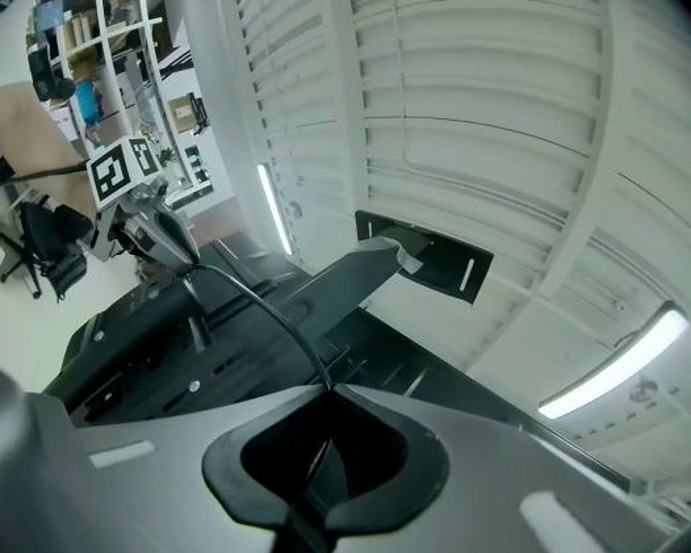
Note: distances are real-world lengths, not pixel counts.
The estimated distance from the spot at pixel [381, 297] to the spot at pixel [473, 332] is 108cm.
The scene depth at the spot at pixel [505, 276] is 120cm.
Along the camera's viewing axis, the spot at pixel [381, 297] is 236cm out.
